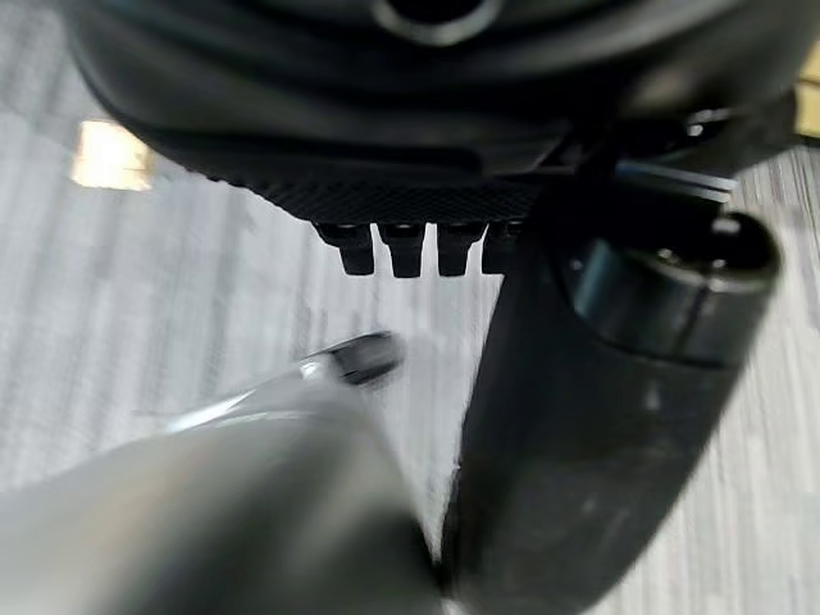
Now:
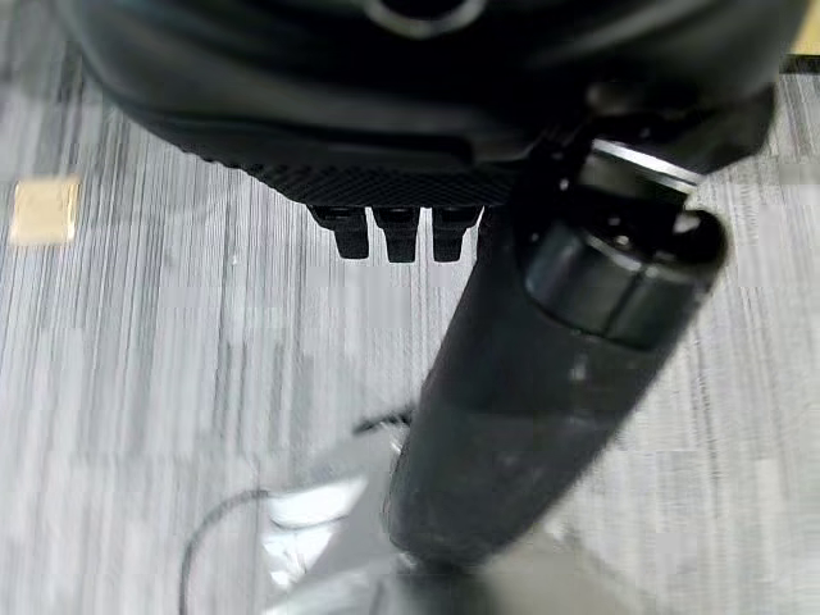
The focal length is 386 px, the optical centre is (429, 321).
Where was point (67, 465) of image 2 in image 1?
[126, 421]
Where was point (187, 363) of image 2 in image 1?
[268, 324]
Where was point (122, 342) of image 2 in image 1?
[198, 298]
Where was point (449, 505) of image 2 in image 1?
on the gripper
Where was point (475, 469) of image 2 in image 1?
on the gripper
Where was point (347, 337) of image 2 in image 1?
[425, 313]
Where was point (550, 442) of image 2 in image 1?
on the gripper
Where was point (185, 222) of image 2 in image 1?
hidden
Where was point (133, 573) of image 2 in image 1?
hidden
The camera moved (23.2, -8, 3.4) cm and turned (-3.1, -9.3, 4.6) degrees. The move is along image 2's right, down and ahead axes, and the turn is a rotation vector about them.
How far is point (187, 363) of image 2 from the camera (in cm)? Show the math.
Match in image 1: (268, 324)
Lens distortion: small
Without the rotation = (268, 324) rotated by (3.1, 9.3, -4.6) degrees = (337, 313)
Shift in x = 337 - 187 = 150 px
Pixels from centre = 337 - 429 = -92 px
Depth = (focal length * move right - pixels from centre * move ahead) / shift = (386 * 23.2 - (-92) * 3.4) / 150 = (8955.2 - (-312.8)) / 150 = 9268 / 150 = 61.8 cm
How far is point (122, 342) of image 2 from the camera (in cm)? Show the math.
Match in image 1: (198, 298)
Lens distortion: small
Without the rotation = (198, 298) rotated by (3.1, 9.3, -4.6) degrees = (274, 294)
Shift in x = 274 - 122 = 152 px
Pixels from centre = 274 - 429 = -155 px
Depth = (focal length * move right - pixels from centre * move ahead) / shift = (386 * 23.2 - (-155) * 3.4) / 152 = (8955.2 - (-527)) / 152 = 9482.2 / 152 = 62.4 cm
